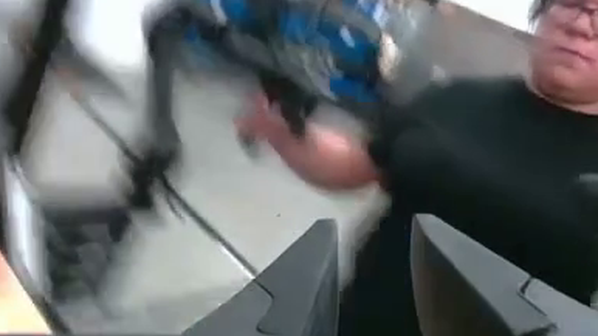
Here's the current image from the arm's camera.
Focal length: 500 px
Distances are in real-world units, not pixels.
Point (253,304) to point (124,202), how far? 93.1 centimetres
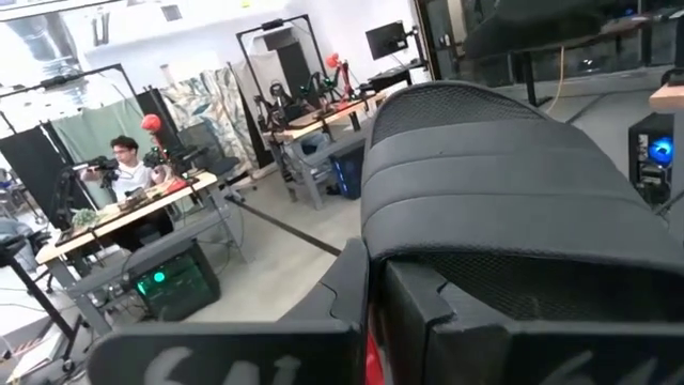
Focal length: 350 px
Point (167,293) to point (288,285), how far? 84.7 centimetres
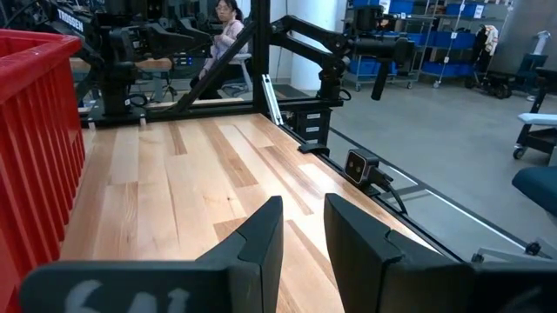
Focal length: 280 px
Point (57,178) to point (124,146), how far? 26.2 centimetres
